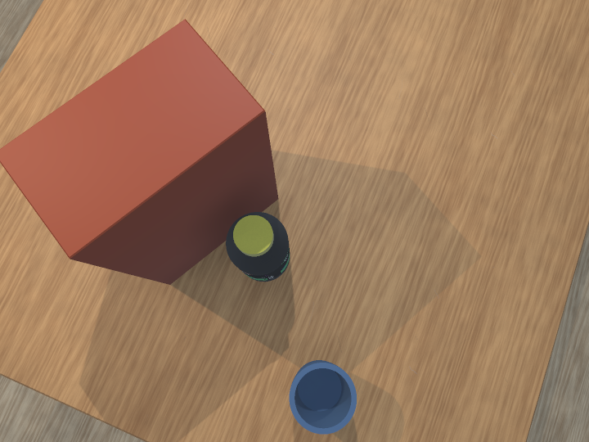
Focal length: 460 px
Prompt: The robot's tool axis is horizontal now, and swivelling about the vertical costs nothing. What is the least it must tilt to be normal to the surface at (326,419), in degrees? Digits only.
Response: 3

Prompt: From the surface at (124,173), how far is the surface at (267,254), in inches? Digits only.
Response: 5.3

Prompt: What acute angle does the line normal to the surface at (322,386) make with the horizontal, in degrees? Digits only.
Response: 90

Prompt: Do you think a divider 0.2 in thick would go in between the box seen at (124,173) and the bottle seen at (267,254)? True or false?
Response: true

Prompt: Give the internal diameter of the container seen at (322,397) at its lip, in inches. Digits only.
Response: 1.9

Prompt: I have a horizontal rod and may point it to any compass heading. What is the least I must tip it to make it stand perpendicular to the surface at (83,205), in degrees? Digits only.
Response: 90

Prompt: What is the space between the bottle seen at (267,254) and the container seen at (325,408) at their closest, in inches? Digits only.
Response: 3.3

